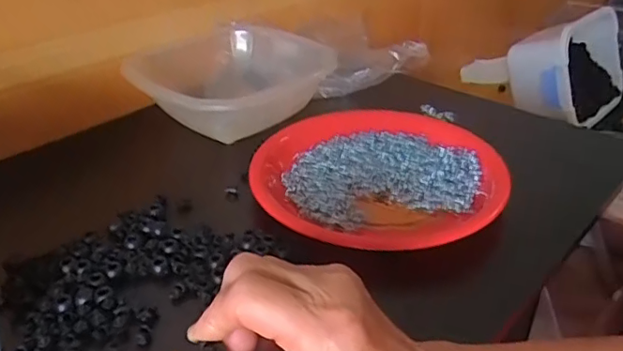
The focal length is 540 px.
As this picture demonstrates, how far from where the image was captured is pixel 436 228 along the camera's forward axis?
44.6cm

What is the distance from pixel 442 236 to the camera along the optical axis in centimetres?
42.4

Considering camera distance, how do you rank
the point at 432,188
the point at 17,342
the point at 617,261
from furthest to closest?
the point at 617,261, the point at 432,188, the point at 17,342

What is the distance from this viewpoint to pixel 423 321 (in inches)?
16.50

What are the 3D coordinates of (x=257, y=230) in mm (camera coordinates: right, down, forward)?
(-45, 46, 451)

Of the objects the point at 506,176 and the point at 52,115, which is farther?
the point at 52,115

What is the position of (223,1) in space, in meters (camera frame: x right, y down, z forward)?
(-0.125, -0.247, 0.767)

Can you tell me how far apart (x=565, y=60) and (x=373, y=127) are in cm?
51.8

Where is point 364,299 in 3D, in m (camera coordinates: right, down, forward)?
(0.024, 0.056, 0.244)

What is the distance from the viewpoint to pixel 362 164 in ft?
1.74

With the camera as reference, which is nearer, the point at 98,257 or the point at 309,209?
the point at 98,257

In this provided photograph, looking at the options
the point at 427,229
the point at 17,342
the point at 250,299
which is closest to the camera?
the point at 250,299

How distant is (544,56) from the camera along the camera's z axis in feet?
3.02

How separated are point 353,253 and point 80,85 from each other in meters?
0.45

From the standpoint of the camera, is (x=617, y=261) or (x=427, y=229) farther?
(x=617, y=261)

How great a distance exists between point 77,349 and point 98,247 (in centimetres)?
10.0

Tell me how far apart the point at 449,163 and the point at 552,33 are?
0.72 m

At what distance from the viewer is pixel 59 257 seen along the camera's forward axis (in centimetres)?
42.0

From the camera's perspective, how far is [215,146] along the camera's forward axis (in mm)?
596

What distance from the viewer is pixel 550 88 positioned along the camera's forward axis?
0.97 m

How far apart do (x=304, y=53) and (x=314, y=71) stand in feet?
0.09

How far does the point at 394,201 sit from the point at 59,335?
0.29m

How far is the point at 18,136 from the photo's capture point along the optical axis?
25.42 inches
